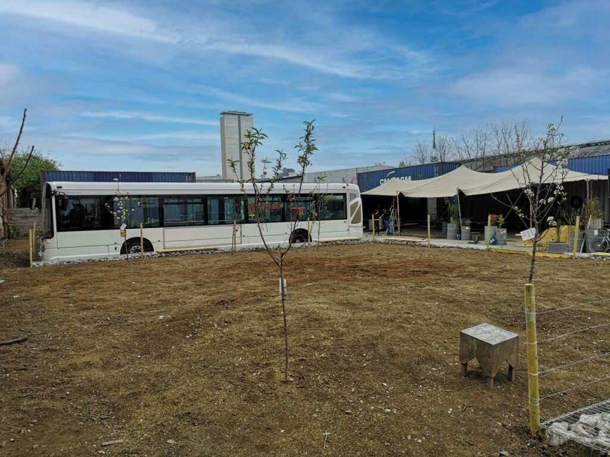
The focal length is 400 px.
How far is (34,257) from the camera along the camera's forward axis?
1395 centimetres

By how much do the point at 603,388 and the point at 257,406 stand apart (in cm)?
327

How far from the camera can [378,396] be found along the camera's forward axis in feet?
12.0

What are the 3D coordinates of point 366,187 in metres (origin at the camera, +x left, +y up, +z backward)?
(-4.44, 2.94, -29.00)

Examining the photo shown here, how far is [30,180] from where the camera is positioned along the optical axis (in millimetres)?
30594

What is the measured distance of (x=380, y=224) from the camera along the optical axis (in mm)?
22422

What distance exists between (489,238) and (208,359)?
12.2 m

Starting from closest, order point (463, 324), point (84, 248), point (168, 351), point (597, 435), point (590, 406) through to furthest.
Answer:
point (597, 435), point (590, 406), point (168, 351), point (463, 324), point (84, 248)

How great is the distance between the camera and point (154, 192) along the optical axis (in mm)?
13961

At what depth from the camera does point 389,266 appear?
10664 mm

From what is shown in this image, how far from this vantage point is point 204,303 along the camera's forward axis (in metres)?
6.84

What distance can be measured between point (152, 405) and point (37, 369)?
5.43ft

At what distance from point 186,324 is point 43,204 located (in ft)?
32.0

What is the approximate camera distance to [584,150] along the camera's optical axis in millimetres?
22844

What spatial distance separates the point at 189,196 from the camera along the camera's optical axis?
14.5m

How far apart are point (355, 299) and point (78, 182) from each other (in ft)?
34.2

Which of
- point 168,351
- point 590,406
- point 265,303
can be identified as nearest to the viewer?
point 590,406

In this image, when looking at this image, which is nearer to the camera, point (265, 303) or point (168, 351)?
point (168, 351)

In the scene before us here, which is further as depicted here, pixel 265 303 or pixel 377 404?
pixel 265 303

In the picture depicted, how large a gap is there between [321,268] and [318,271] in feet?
1.93

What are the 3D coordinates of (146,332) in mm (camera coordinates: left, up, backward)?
(2119, -1393, -5395)

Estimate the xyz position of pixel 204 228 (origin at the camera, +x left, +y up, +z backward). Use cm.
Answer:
(372, 1, -1491)

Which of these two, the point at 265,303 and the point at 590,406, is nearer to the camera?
the point at 590,406
